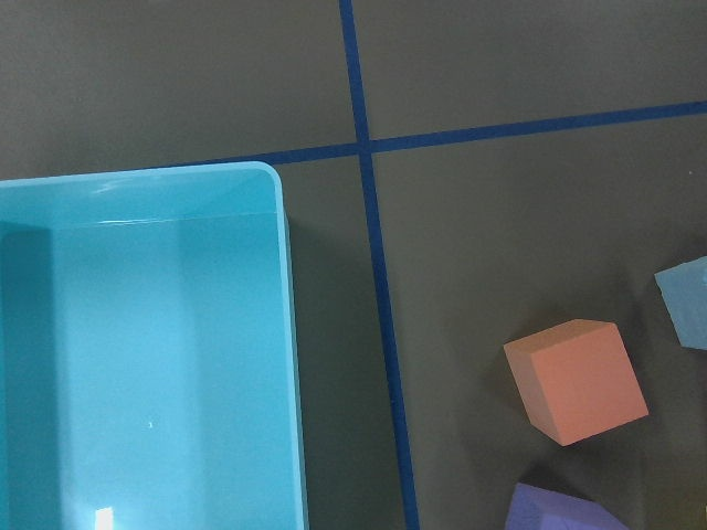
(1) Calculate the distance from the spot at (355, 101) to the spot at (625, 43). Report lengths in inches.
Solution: 8.7
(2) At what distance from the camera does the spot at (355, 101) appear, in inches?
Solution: 15.7
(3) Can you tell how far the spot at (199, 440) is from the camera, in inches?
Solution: 14.7
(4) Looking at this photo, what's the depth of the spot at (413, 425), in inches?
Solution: 15.0
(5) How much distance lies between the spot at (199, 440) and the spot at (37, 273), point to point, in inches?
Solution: 6.8
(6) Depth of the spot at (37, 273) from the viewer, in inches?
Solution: 15.0
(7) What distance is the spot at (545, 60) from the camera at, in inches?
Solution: 15.9
